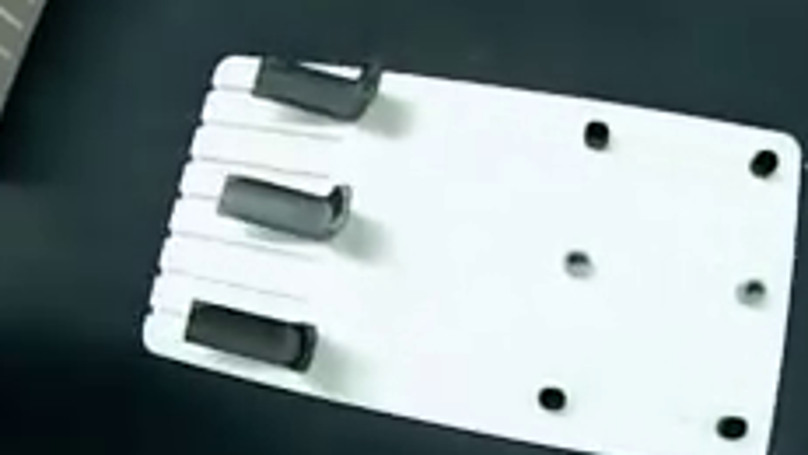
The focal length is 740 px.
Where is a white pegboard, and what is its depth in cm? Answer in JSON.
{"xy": [519, 257], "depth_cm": 32.9}
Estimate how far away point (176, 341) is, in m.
0.348
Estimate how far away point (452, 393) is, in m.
0.320
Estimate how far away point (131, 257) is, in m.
0.369
